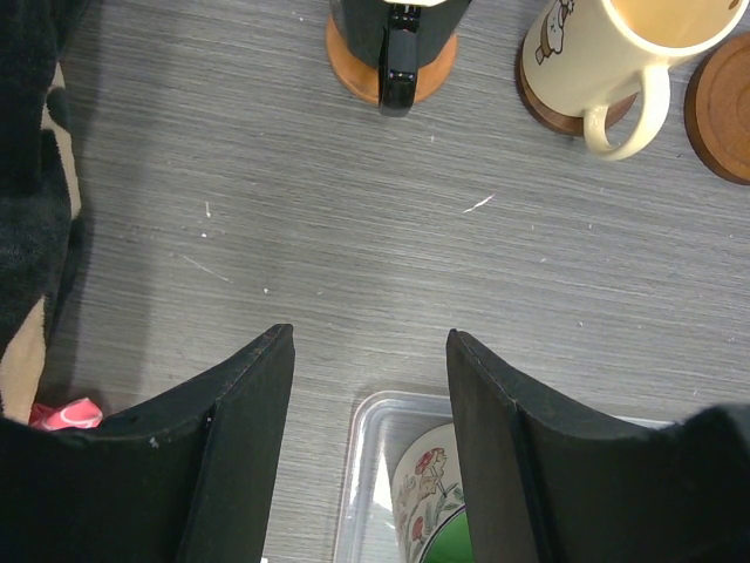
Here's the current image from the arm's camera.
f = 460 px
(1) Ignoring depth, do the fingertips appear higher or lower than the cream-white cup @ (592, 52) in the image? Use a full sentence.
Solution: In the image, the fingertips appear lower than the cream-white cup @ (592, 52).
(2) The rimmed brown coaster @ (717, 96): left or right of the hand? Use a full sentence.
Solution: For alignment with the rimmed brown coaster @ (717, 96), the direction of travel is right.
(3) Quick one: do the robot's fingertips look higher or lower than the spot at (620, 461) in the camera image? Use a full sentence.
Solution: The robot's fingertips are higher in the camera image.
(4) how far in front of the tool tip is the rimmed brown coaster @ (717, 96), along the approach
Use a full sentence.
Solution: The forward distance from the fingertips along the gripper's axis to the rimmed brown coaster @ (717, 96) is 8.9 inches.
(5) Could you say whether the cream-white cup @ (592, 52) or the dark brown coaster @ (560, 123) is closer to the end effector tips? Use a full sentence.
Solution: Considering the cream-white cup @ (592, 52) and the dark brown coaster @ (560, 123), the one nearest the gripper tips turns out to be the cream-white cup.
